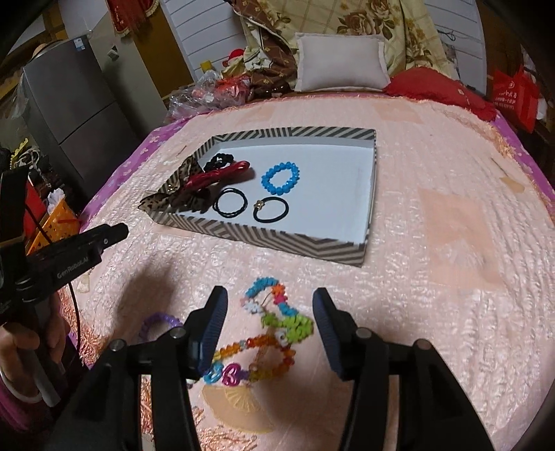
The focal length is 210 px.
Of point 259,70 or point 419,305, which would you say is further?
point 259,70

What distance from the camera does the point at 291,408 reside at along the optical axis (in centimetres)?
12.6

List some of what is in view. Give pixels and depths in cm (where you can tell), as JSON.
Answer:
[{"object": "blue bead bracelet", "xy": [280, 178]}, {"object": "grey fridge", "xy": [73, 114]}, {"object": "striped shallow tray", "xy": [278, 239], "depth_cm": 20.4}, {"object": "purple bracelet", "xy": [158, 323]}]

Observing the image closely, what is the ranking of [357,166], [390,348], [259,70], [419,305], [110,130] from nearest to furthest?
[390,348] < [419,305] < [357,166] < [259,70] < [110,130]

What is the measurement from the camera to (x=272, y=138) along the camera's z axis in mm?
365

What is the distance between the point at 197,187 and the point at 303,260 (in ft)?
0.63

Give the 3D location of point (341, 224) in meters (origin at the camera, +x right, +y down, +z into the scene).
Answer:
(0.081, -0.014, 0.223)

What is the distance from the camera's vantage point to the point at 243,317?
0.19 meters

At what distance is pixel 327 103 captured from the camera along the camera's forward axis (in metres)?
0.48

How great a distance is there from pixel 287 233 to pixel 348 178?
14.2 cm

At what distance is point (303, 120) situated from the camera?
435mm

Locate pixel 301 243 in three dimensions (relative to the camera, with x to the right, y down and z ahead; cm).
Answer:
(3.0, 0.6, 19.3)

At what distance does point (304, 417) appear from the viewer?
11.9 cm

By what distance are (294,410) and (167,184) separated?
37.7 centimetres

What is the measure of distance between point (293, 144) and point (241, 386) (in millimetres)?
368

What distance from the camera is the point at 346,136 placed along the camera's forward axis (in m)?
0.30

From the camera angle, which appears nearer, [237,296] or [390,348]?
[390,348]

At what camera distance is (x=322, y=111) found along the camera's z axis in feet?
1.47
